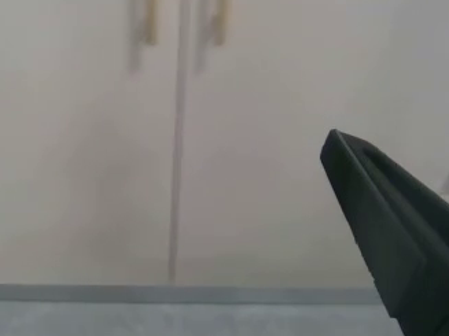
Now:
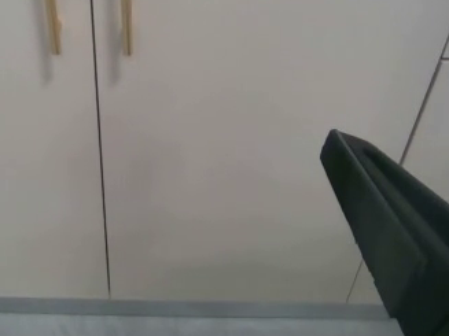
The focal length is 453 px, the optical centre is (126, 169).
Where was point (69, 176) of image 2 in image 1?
[145, 165]
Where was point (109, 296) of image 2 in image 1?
[165, 283]
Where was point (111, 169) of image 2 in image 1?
[187, 158]
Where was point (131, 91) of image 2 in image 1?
[214, 81]
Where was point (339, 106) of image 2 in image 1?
[411, 95]
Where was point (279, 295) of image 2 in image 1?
[336, 282]
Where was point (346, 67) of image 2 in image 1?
[421, 58]
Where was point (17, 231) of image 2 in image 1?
[87, 221]
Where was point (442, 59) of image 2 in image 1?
out of view
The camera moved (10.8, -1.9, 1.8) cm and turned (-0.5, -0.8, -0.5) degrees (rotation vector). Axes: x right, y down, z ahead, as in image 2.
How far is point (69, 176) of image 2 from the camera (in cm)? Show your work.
Same point in image 1: (145, 165)
Lens distortion: small
Corrected for the turn = (145, 165) rotated by (0.5, 0.8, 0.5) degrees = (151, 161)
Parallax in x = 151 - 69 = 82 px
Pixels from centre = 151 - 126 = 25 px
Depth = (focal length * move right - pixels from centre * move ahead) / parallax = (453 * 10.8 - 25 * 1.8) / 82 = (4892.4 - 45) / 82 = 4847.4 / 82 = 59.1 cm
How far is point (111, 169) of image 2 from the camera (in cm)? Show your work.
Same point in image 1: (187, 158)
Lens distortion: small
Corrected for the turn = (187, 158) rotated by (0.5, 0.8, 0.5) degrees = (194, 155)
Parallax in x = 194 - 111 = 83 px
Pixels from centre = 194 - 126 = 68 px
Depth = (focal length * move right - pixels from centre * move ahead) / parallax = (453 * 10.8 - 68 * 1.8) / 83 = (4892.4 - 122.4) / 83 = 4770 / 83 = 57.5 cm
